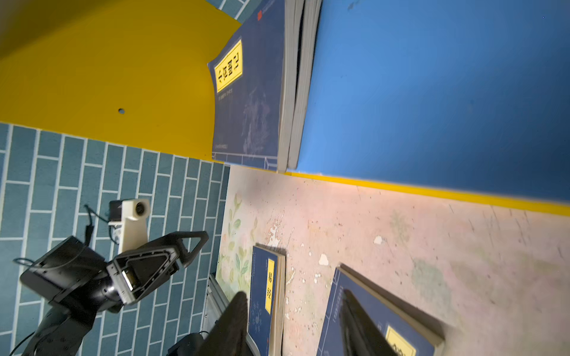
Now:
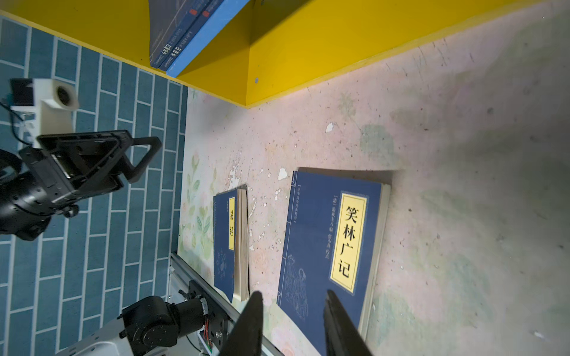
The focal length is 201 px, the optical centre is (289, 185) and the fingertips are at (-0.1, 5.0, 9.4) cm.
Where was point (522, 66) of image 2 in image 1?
out of view
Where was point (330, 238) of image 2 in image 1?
out of view
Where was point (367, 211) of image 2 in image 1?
out of view
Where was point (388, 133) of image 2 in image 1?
[446, 282]
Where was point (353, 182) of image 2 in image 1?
[402, 321]
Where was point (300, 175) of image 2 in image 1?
[343, 277]
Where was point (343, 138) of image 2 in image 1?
[392, 259]
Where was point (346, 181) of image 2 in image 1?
[394, 314]
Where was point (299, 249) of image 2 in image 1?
[336, 350]
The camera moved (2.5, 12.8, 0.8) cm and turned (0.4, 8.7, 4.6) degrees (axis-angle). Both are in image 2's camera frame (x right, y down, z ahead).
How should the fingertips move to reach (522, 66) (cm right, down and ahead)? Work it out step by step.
Same point in image 1: out of view, so can't triangulate
Estimated depth ≈ 14.4 cm
Right of the camera ≈ 16.7 cm
Down from the camera ≈ -8.1 cm
Offset = (right, down, depth) - fingertips = (16.7, -8.1, 14.4) - (-0.1, 5.0, 9.4) = (16.8, -13.1, 5.0) cm
Would closing now pinch that exact spot? no
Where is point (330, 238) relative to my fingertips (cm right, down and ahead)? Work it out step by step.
Same point in image 1: out of view, so can't triangulate
Estimated depth ≈ 23.4 cm
Right of the camera ≈ 4.8 cm
Down from the camera ≈ 5.7 cm
Offset = (right, down, depth) - fingertips = (4.8, 5.7, 23.4) - (-0.1, 5.0, 9.4) = (4.9, 0.7, 14.0) cm
Would closing now pinch that exact spot? no
